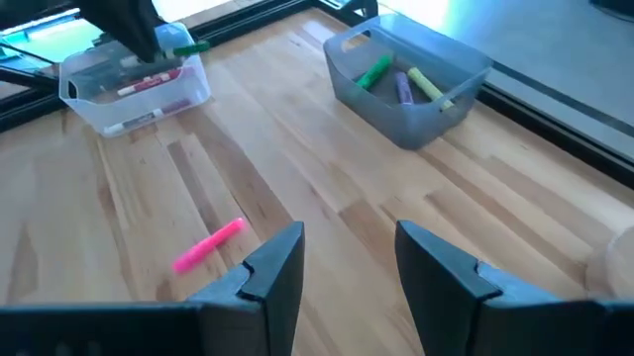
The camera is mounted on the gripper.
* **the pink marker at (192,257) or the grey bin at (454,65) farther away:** the grey bin
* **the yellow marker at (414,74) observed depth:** 480mm
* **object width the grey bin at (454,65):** 215mm
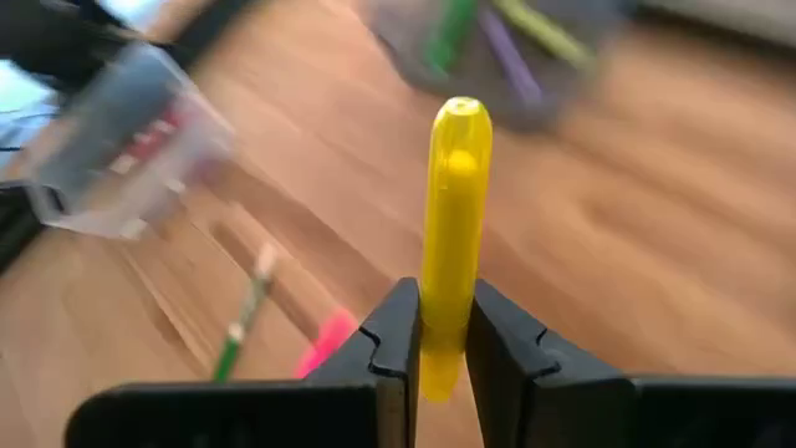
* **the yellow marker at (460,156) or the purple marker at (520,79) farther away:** the purple marker
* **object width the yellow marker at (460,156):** 11mm
